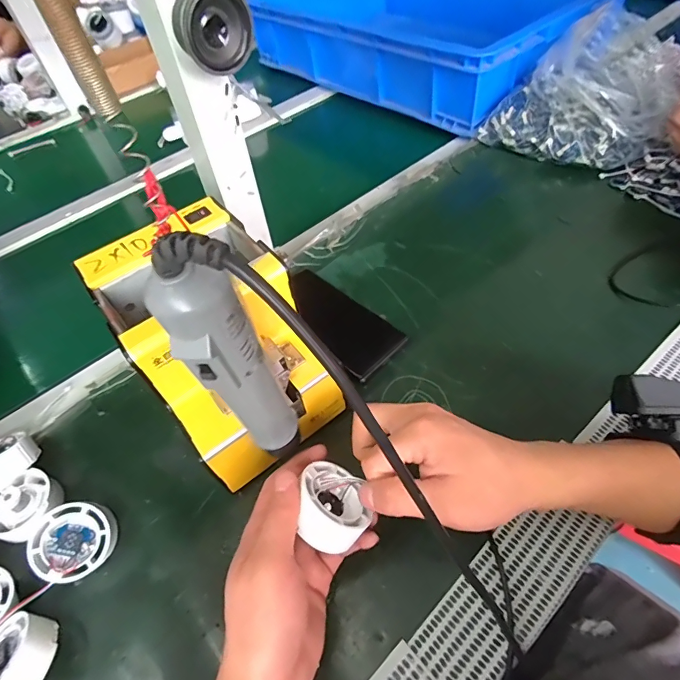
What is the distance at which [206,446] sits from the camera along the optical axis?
30.7 cm

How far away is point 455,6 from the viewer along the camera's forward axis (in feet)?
3.037

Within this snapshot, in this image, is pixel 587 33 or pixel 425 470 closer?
pixel 425 470

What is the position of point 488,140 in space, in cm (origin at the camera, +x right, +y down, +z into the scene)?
(21.7, -29.2, 62.4)

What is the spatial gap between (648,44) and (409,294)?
0.520 m

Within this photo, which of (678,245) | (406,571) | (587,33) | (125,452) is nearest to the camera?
(406,571)

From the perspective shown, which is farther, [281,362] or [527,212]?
[527,212]

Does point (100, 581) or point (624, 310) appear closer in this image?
point (100, 581)

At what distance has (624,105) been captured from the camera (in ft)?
1.724

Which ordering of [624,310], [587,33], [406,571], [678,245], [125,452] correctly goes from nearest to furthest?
[406,571]
[125,452]
[624,310]
[678,245]
[587,33]

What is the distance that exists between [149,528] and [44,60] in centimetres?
87.3

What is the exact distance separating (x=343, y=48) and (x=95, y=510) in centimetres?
77.1

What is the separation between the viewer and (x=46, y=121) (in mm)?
850

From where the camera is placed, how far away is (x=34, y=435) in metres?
0.411

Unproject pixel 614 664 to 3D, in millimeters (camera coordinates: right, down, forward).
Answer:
(256, 302, 397)

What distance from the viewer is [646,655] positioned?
392 millimetres

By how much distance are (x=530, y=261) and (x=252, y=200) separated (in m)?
0.316

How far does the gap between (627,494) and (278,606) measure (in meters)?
0.227

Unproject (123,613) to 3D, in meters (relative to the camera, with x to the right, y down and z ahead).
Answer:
(-0.160, 0.202, 0.315)

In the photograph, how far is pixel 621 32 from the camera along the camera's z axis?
592 millimetres

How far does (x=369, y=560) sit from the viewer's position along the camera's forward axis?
319mm

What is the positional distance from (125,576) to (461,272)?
17.18 inches

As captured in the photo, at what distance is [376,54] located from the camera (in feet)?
2.221
